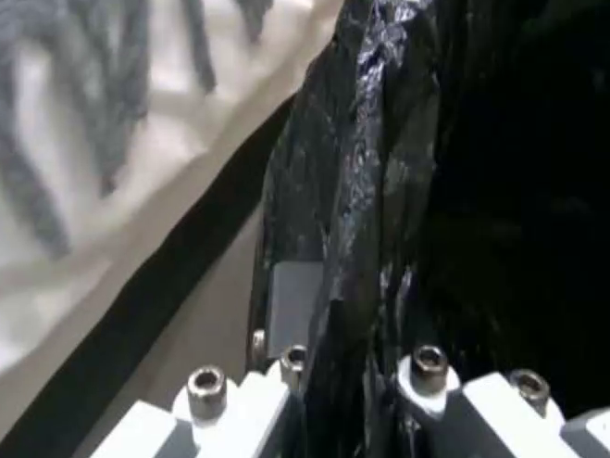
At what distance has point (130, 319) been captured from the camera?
0.387 m

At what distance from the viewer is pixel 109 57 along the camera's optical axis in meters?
0.295

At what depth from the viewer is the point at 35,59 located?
10.17 inches

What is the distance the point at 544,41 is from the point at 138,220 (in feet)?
0.857

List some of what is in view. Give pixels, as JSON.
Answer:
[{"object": "crinkly black bag", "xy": [373, 147]}]

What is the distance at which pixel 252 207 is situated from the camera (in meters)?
0.531

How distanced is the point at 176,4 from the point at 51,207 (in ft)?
0.498

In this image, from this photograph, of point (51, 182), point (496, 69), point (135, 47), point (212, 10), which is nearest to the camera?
point (496, 69)

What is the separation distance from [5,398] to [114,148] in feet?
0.422

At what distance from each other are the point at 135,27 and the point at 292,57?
19.4cm

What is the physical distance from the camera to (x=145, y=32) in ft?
1.046

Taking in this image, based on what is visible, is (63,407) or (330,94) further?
(63,407)

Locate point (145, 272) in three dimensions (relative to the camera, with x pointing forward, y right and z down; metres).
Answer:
(0.394, -0.140, 0.029)

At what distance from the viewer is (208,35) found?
0.366 metres

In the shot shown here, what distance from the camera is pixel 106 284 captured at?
319 mm

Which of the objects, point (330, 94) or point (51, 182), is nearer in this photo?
point (330, 94)

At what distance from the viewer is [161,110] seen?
327mm

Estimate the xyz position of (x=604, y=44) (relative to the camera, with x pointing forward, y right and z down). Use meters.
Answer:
(0.160, 0.105, -0.048)
